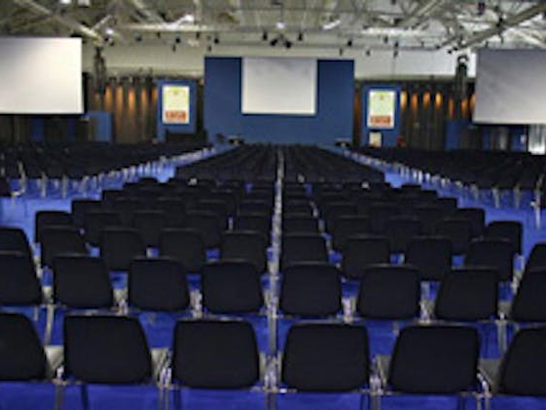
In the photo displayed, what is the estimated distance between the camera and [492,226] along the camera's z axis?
591 cm

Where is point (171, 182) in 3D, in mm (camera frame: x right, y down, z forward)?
(-1623, -351, 9518)

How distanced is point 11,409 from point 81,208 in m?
3.52

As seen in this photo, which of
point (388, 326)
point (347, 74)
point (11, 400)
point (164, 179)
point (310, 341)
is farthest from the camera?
point (347, 74)

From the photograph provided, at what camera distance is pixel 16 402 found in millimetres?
3477

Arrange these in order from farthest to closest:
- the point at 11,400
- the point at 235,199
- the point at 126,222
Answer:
the point at 235,199 > the point at 126,222 > the point at 11,400

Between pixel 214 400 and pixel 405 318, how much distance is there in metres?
1.34

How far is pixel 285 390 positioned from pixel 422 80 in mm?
30219

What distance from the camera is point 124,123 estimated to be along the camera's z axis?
111ft

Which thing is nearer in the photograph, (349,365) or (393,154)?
(349,365)

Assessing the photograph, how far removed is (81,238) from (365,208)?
3406 millimetres

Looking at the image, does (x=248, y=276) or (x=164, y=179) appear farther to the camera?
(x=164, y=179)

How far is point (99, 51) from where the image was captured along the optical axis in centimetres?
2180

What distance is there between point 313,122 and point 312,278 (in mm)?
27584

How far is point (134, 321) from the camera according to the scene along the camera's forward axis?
2.75 m

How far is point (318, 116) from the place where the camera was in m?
30.9

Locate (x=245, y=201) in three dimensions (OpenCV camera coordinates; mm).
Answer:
(-323, -41, 7039)

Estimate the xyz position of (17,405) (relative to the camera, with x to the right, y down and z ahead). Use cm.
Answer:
(-147, 115, 344)

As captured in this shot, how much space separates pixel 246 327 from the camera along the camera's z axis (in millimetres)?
2753

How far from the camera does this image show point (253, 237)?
489 cm

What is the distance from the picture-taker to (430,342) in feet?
8.97

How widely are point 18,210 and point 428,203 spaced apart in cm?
704

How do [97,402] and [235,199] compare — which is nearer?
[97,402]
